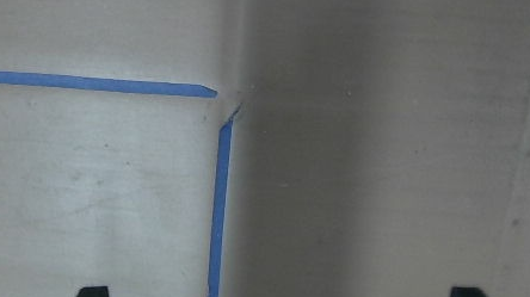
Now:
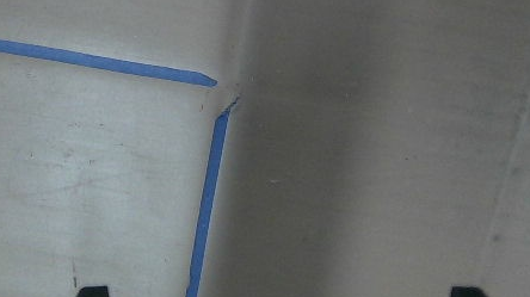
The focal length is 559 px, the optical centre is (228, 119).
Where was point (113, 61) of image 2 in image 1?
[112, 81]
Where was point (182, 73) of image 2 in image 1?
[181, 87]
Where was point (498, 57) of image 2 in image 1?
[500, 40]
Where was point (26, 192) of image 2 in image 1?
[39, 218]
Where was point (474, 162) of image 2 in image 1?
[486, 149]
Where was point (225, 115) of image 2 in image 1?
[228, 124]
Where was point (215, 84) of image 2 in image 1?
[216, 94]
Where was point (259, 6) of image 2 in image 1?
[252, 12]
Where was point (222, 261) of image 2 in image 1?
[240, 270]
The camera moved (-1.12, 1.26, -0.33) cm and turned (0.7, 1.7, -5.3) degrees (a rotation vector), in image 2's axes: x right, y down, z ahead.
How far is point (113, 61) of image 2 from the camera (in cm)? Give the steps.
In image 1: (112, 81)
Lens distortion: small
Without the rotation = (112, 81) rotated by (-0.7, -1.7, 5.3) degrees = (98, 76)
Disparity in x = 98 - 113 = -15 px
Pixels from centre = 98 - 228 = -130 px
Depth = (focal length · move right - pixels from centre · move ahead) / disparity = (559 · (-1.12) - (-130) · (-0.33)) / (-15) = (-626.08 - 42.9) / (-15) = -668.98 / (-15) = 44.6 cm
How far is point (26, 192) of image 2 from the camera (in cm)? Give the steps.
In image 1: (39, 218)
Lens distortion: small
Without the rotation = (39, 218) rotated by (-0.7, -1.7, 5.3) degrees = (11, 207)
Disparity in x = 11 - 26 = -15 px
Pixels from centre = 11 - 228 = -217 px
Depth = (focal length · move right - pixels from centre · move ahead) / disparity = (559 · (-1.12) - (-217) · (-0.33)) / (-15) = (-626.08 - 71.61) / (-15) = -697.69 / (-15) = 46.5 cm
